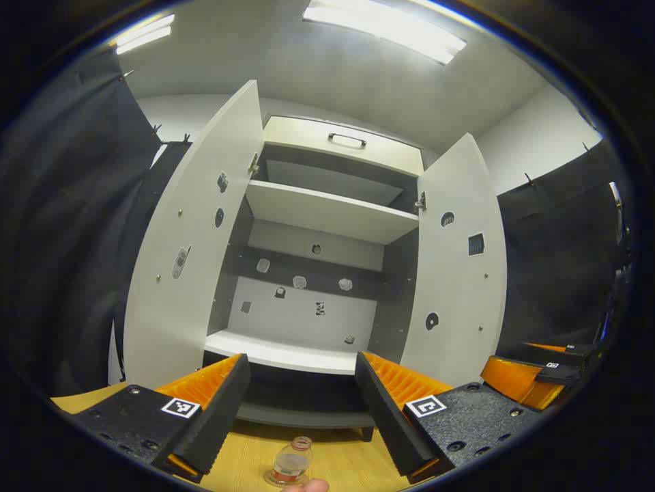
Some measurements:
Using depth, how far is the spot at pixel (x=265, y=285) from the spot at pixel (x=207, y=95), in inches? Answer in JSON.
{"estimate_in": 94.9}
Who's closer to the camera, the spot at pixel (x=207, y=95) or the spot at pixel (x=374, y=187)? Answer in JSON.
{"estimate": "spot at pixel (x=374, y=187)"}
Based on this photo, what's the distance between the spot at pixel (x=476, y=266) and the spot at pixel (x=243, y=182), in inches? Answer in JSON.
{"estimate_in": 19.8}
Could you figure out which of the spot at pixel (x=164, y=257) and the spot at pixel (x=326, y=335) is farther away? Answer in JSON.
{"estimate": "spot at pixel (x=326, y=335)"}
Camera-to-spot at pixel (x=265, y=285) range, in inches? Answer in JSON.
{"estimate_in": 26.6}
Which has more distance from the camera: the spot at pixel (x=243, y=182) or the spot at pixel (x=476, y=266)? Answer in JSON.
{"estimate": "spot at pixel (x=243, y=182)"}
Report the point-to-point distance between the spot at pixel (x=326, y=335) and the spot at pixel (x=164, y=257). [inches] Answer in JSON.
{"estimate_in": 23.6}
